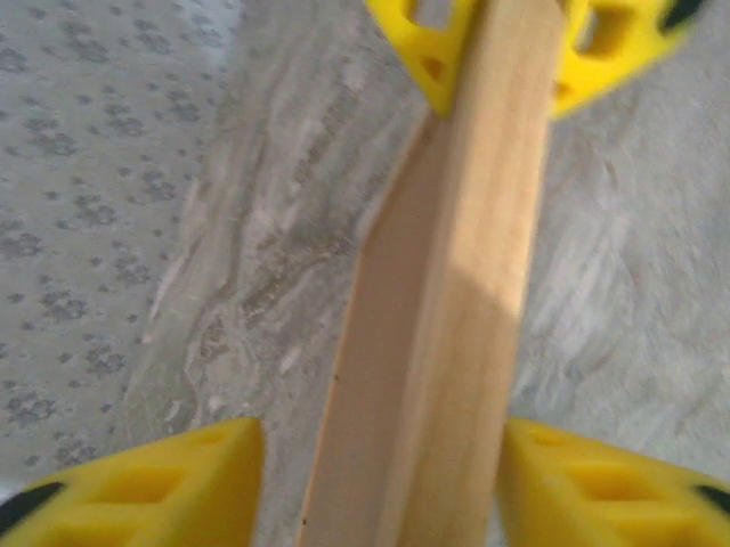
[request] Check if the surface at (229, 374) is closer to camera than the surface at (625, 91). Reply YES or NO.
[reply] NO.
[request] What's nearer the camera in this picture, the surface at (447, 296) or the surface at (278, 407)?
[reply] surface at (447, 296)
[request] What is the distance between the camera and the surface at (407, 29)? (Unit: centimetres)
[reply] 10.0
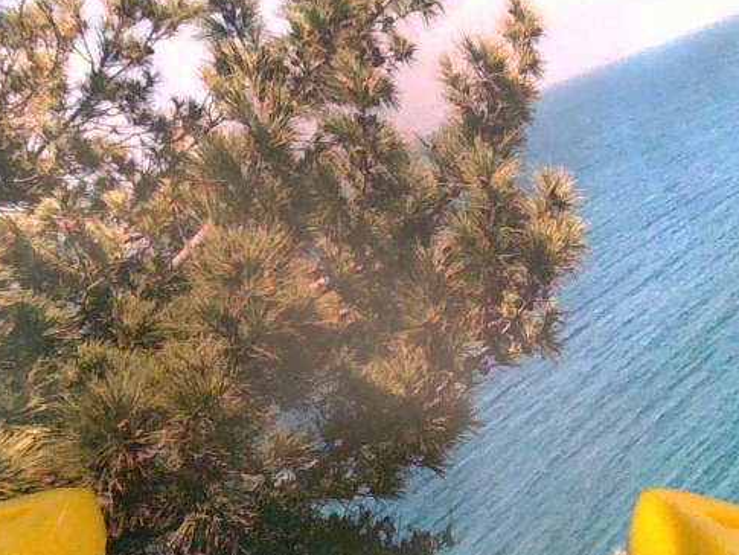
[request] Check if the surface at (718, 109) is closer to camera than the surface at (276, 35). Reply YES or NO.
[reply] NO.
[request] What's nearer the camera in this picture, the surface at (326, 8) or the surface at (668, 29)?
[reply] surface at (326, 8)
[request] What is the distance between the camera and the surface at (218, 534)? (Unit: centimetres)
[reply] 9.6
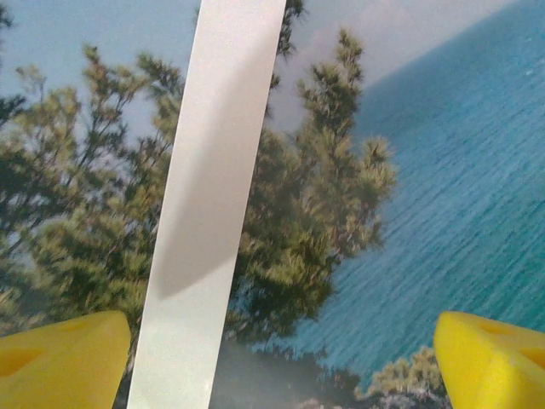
[request] What is the distance between the camera and the surface at (220, 264)? (Unit: centimetres)
[reply] 10.6
